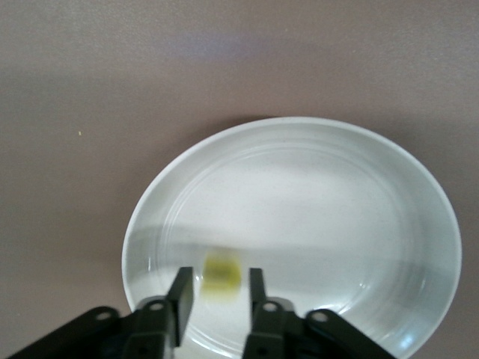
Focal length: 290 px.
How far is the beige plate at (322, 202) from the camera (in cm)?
16.1
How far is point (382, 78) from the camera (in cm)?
15.6
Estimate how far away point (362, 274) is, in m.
0.191
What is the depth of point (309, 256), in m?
0.188
